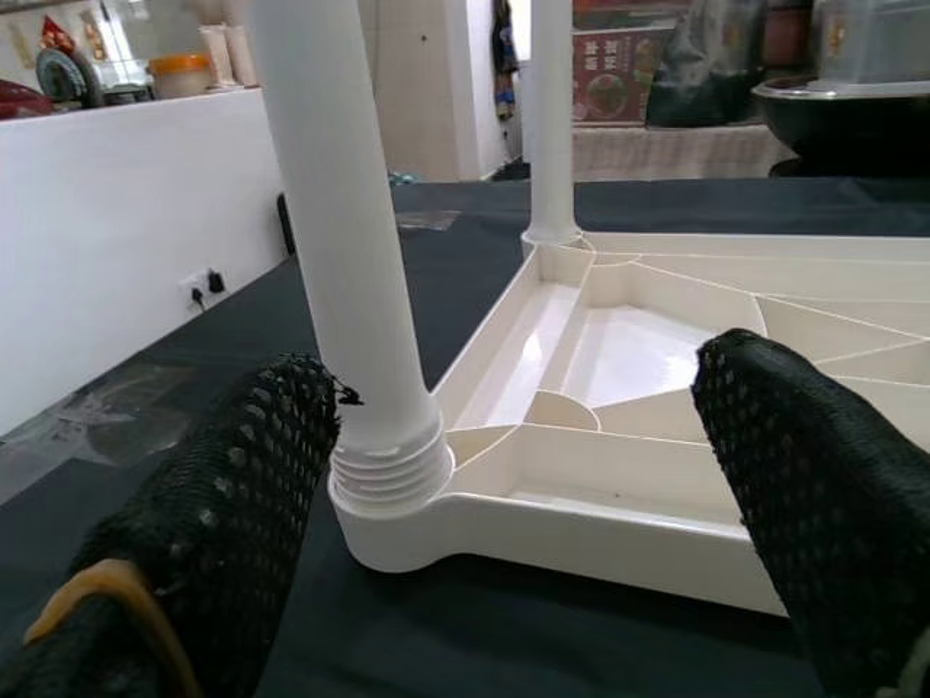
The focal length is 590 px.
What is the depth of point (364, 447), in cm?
20.9
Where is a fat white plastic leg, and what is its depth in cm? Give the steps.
Pixel: (393, 458)
Edge pixels: (304, 283), (402, 266)
Apparent size = √((402 - 304)² + (283 - 266)²) = 99 px
Real size ≈ 3.2 cm
Depth = focal length × real size / apparent size = 590 × 3.2 / 99 = 19.1 cm
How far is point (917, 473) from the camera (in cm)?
6.0
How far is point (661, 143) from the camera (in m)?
1.164
